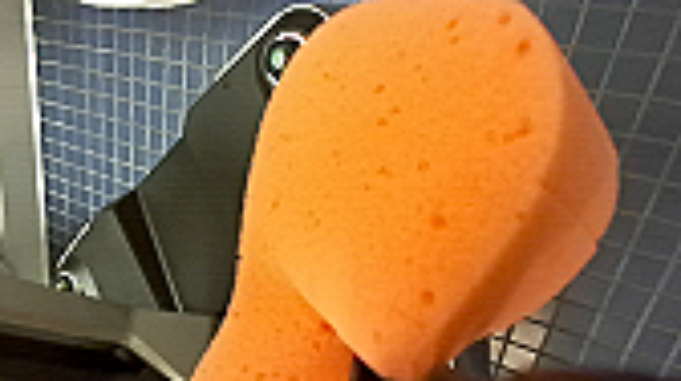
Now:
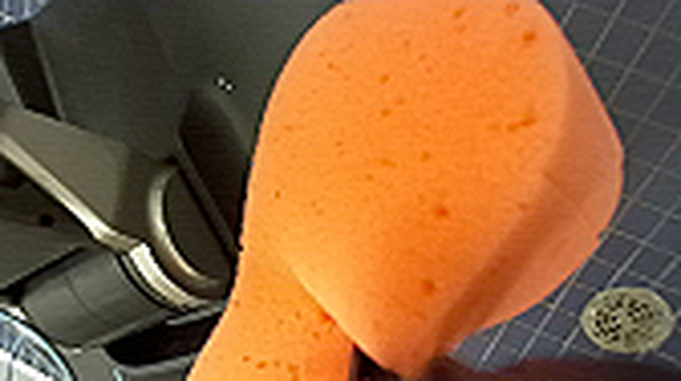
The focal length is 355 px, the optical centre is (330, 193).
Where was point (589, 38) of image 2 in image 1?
[622, 116]
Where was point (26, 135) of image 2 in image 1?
[149, 330]
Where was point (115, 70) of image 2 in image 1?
[200, 222]
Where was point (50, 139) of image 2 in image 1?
[164, 328]
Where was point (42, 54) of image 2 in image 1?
[149, 212]
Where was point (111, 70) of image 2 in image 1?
[197, 222]
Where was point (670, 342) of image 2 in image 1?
out of view
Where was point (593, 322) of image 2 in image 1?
out of view
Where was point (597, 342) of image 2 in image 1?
out of view
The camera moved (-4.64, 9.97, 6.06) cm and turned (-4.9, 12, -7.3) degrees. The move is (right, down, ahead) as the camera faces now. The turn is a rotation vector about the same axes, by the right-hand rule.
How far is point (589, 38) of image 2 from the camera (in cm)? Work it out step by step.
In image 1: (622, 116)
Lens distortion: small
With the camera's turn undone = (622, 116) rotated by (4.9, -12, 7.3) degrees = (526, 125)
Disparity in y = 125 - 38 = 87 px
Pixels from centre = 125 - 193 = -68 px
Depth = (focal length * move down - pixels from centre * move ahead) / disparity = (355 * 9.97 - (-68) * 6.06) / 87 = (3539.35 - (-412.08)) / 87 = 3951.43 / 87 = 45.4 cm
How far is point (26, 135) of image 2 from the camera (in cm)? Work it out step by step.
In image 1: (149, 330)
Lens distortion: small
With the camera's turn undone = (149, 330) rotated by (4.9, -12, 7.3) degrees = (33, 282)
Disparity in y = 282 - 135 = 147 px
Pixels from centre = 282 - 193 = 89 px
Depth = (focal length * move down - pixels from centre * move ahead) / disparity = (355 * 9.97 - 89 * 6.06) / 147 = (3539.35 - 539.34) / 147 = 3000.01 / 147 = 20.4 cm
